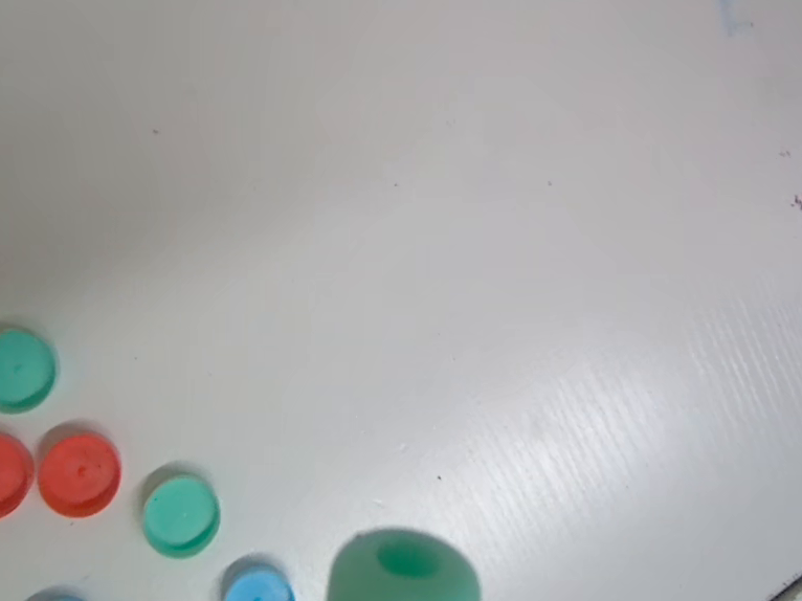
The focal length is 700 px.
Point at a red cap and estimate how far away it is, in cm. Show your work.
Pixel: (79, 463)
Endpoints: (39, 475), (120, 475)
Size in the image = 120 − 39 = 81 px
Real size ≈ 2.7 cm
Distance from the camera = focal length × real size / size in the image = 700 × 2.7 / 81 = 23.3 cm
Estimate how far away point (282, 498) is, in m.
0.26
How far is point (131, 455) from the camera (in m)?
0.25
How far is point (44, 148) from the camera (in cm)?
24.1
